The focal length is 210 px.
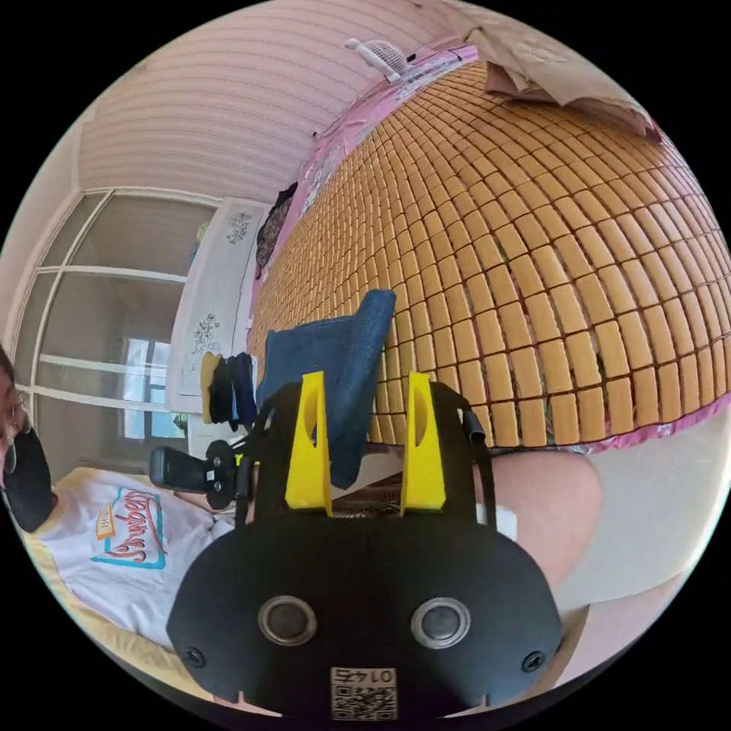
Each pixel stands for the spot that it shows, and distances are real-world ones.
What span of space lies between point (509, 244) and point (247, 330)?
4.776 ft

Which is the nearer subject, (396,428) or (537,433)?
(537,433)

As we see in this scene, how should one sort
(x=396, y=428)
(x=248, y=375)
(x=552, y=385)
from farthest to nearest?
1. (x=248, y=375)
2. (x=396, y=428)
3. (x=552, y=385)

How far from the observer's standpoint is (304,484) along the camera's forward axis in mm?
63

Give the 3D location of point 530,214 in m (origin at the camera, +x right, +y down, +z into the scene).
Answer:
(0.130, -0.127, 0.113)

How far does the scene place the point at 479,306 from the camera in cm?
15.3

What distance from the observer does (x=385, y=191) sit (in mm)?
265

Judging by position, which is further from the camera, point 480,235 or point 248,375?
point 248,375

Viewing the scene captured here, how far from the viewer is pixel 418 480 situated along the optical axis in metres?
0.064

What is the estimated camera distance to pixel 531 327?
12.1 cm

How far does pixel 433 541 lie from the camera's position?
0.140 feet

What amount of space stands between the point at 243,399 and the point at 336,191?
862 mm

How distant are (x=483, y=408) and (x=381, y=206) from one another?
1.024ft

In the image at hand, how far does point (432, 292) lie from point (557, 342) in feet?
0.391

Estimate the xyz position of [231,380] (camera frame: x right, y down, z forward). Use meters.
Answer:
(-0.601, 0.030, 0.830)

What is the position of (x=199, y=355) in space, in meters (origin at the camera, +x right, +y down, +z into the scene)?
(-1.045, -0.108, 1.074)

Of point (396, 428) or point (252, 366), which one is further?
point (252, 366)

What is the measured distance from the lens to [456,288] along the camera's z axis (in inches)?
6.68

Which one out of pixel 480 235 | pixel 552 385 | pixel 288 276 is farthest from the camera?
pixel 288 276

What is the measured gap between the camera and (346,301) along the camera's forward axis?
31.5 centimetres

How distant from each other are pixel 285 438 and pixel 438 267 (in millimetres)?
197

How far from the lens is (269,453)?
72mm

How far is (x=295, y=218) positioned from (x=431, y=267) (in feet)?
2.638
